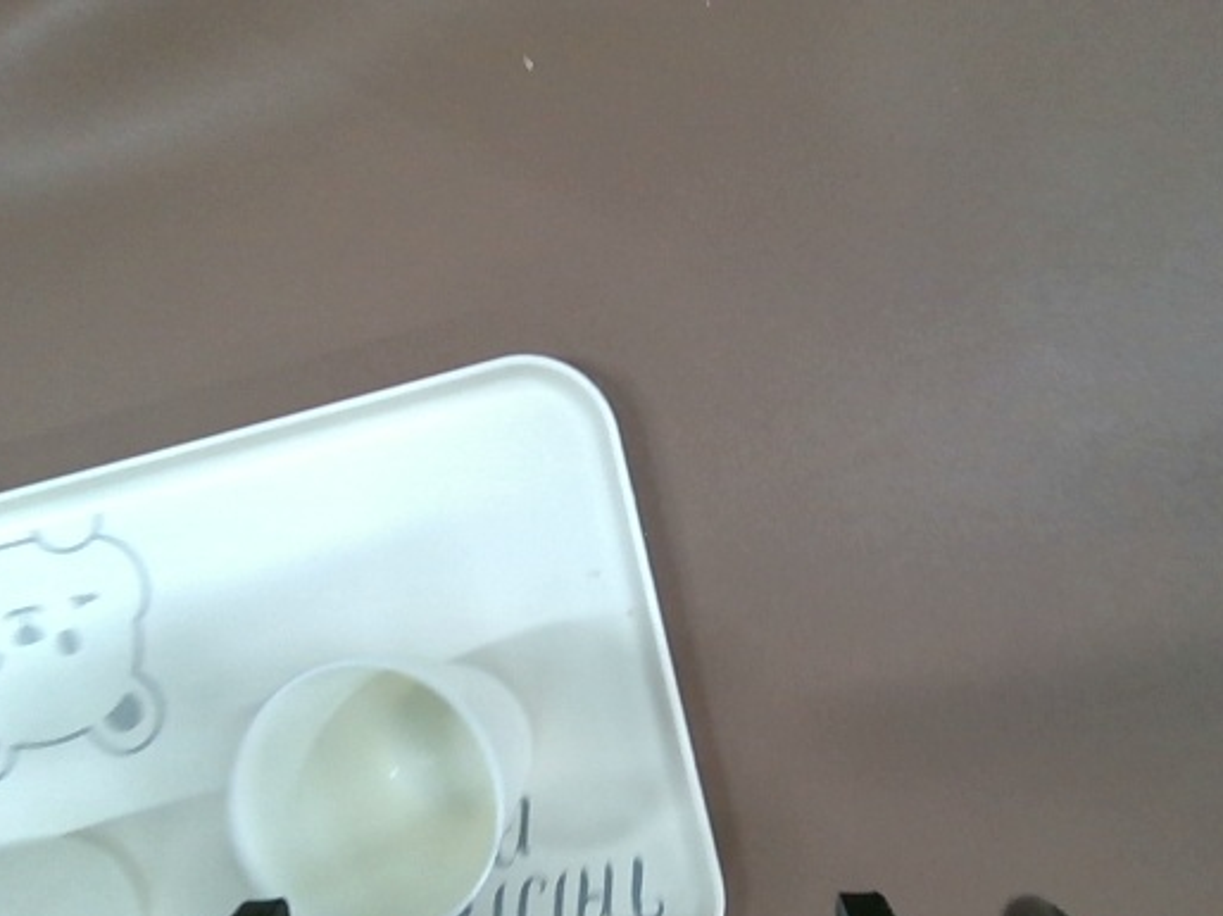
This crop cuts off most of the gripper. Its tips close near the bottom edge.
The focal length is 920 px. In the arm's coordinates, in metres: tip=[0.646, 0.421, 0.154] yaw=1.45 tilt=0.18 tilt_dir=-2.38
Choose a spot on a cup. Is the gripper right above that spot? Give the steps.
Cup: pixel (384, 767)
Spot straight below the gripper: (651, 748)
Error right in the image ≈ -0.096 m
Error up in the image ≈ -0.009 m
Image right, in the arm's axes = (cos(yaw), sin(yaw)) = (cos(1.45), sin(1.45)) = (0.121, 0.993)
Image up, in the arm's axes = (-sin(yaw), cos(yaw)) = (-0.993, 0.121)
Move = error right * image right + error up * image up = -0.096 * (0.121, 0.993) + (-0.009) * (-0.993, 0.121) = (-0.003, -0.096) m
New position = tip + move = (0.646, 0.421) + (-0.003, -0.096) = (0.643, 0.325) m
Distance to move = sqrt((-0.003)^2 + (-0.096)^2) = 0.096 m
Lined up (within 0.02 m)? 0.096 >= 0.02, so no
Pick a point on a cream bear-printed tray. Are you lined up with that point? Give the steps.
Cream bear-printed tray: pixel (77, 641)
Spot straight below the gripper: (651, 748)
Error right in the image ≈ -0.213 m
Error up in the image ≈ 0.037 m
Image right, in the arm's axes = (cos(yaw), sin(yaw)) = (cos(1.45), sin(1.45)) = (0.121, 0.993)
Image up, in the arm's axes = (-sin(yaw), cos(yaw)) = (-0.993, 0.121)
Move = error right * image right + error up * image up = -0.213 * (0.121, 0.993) + 0.037 * (-0.993, 0.121) = (-0.063, -0.207) m
New position = tip + move = (0.646, 0.421) + (-0.063, -0.207) = (0.583, 0.214) m
Distance to move = sqrt((-0.063)^2 + (-0.207)^2) = 0.216 m
Lined up (within 0.02 m)? 0.216 >= 0.02, so no
